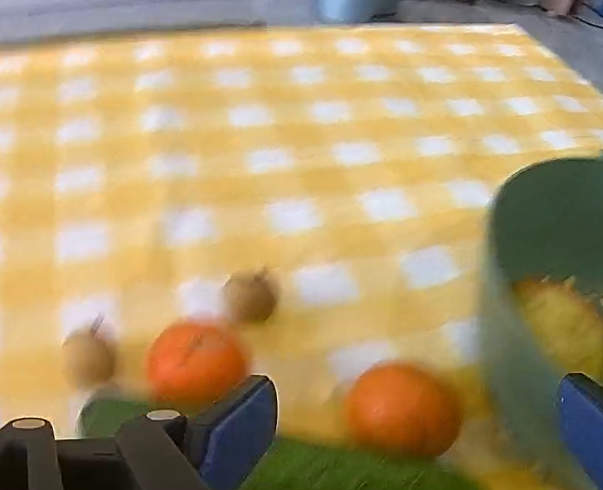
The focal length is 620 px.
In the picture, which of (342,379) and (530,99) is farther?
(530,99)

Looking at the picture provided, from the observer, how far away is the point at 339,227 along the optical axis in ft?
1.179

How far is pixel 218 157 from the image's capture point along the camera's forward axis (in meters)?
0.394

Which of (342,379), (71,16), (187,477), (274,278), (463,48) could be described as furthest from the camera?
(71,16)

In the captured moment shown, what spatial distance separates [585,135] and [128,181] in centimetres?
37.3

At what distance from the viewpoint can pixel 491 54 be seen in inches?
22.98

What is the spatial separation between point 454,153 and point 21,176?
0.297m

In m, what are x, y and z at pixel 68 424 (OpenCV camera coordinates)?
(-0.102, 0.075, 0.245)

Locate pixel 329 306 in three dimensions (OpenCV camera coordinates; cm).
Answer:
(1.4, 3.1, 31.3)

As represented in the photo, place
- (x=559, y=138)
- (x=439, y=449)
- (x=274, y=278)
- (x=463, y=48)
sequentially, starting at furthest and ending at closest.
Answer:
(x=463, y=48) → (x=559, y=138) → (x=274, y=278) → (x=439, y=449)

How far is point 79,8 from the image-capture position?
149.8cm

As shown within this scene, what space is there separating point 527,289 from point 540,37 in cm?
184.6

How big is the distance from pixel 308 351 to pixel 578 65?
1763 mm

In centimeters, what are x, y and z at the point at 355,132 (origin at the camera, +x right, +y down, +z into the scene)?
(3.7, -8.0, 43.7)

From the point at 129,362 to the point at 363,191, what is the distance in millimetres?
186

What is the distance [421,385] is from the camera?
23.6 cm

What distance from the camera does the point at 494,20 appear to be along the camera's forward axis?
186.8cm

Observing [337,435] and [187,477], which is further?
[337,435]

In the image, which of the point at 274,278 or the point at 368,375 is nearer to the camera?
the point at 368,375

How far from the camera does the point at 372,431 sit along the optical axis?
0.231 m

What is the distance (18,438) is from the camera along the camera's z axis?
9.1 centimetres

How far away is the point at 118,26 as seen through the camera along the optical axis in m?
1.455
